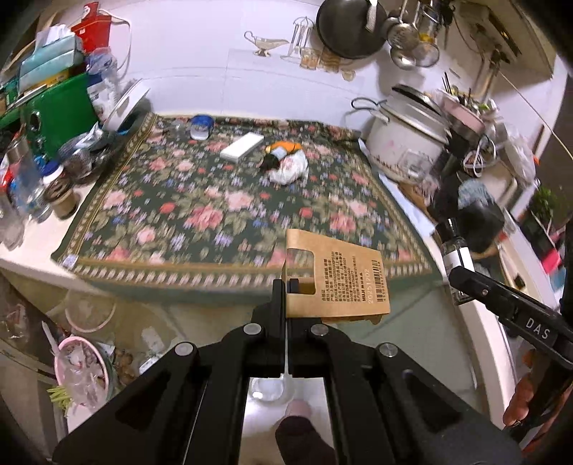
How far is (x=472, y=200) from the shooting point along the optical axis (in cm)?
39.7

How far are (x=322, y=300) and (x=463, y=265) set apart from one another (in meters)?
0.131

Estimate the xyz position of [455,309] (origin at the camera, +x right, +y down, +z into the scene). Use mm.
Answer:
(429, 202, 415)

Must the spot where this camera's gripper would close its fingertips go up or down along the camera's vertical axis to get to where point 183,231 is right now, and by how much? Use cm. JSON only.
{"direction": "up", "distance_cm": 3.4}

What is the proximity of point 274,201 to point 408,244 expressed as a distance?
0.991ft

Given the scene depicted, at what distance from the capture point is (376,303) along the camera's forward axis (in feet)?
0.375

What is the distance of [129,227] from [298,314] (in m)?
0.343

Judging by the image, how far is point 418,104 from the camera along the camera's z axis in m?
0.440

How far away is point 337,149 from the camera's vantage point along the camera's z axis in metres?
0.679

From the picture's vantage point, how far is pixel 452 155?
2.063 ft

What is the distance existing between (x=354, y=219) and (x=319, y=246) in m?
0.355

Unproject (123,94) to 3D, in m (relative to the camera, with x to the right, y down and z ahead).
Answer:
(-0.415, -0.344, 0.356)

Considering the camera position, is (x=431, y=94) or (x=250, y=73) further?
(x=431, y=94)

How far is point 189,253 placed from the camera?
30.2 cm

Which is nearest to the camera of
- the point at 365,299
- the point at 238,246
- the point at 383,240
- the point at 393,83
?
the point at 365,299

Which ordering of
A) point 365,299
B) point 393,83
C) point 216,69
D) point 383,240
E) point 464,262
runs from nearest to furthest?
point 365,299
point 464,262
point 383,240
point 216,69
point 393,83

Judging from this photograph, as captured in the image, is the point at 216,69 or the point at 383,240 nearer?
the point at 383,240

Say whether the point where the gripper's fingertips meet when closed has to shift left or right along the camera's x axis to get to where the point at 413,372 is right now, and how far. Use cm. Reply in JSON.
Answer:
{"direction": "right", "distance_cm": 4.1}

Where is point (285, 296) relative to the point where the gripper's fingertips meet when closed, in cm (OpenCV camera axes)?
(-0.1, -0.4, -3.0)

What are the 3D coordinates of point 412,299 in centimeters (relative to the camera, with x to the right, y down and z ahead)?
(36.0, 19.9, 53.9)

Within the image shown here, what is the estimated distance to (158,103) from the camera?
520 mm

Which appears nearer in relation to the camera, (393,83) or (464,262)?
(464,262)

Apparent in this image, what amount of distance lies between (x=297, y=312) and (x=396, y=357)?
0.156 ft

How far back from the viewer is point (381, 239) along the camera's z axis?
42.1 cm

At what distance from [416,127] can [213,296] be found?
613mm

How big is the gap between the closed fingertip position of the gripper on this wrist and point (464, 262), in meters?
0.145

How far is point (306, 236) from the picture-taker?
0.362ft
